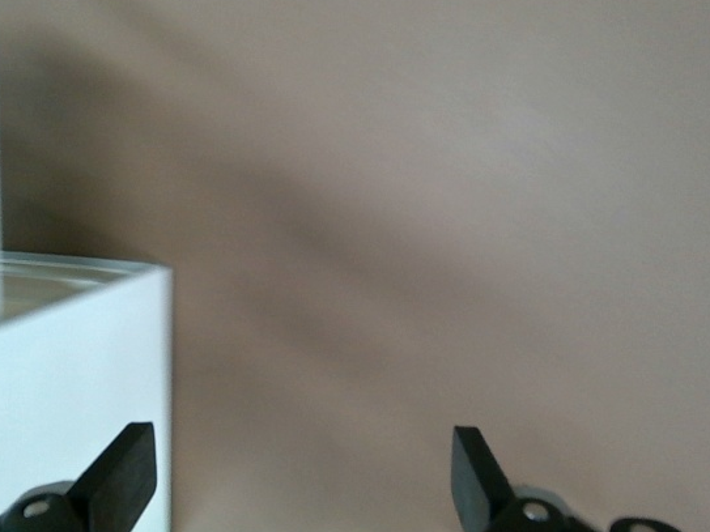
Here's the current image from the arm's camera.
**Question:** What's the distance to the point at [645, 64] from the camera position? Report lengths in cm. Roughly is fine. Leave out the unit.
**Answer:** 42

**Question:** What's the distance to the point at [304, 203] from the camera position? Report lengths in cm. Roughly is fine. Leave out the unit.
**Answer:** 49

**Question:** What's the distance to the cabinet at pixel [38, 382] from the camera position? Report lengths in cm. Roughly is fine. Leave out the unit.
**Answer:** 35

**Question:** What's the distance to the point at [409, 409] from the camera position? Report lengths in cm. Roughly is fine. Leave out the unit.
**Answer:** 52

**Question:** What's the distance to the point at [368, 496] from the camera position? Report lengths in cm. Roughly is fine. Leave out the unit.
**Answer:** 54

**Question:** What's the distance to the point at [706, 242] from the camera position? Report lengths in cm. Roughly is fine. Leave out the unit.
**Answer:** 44

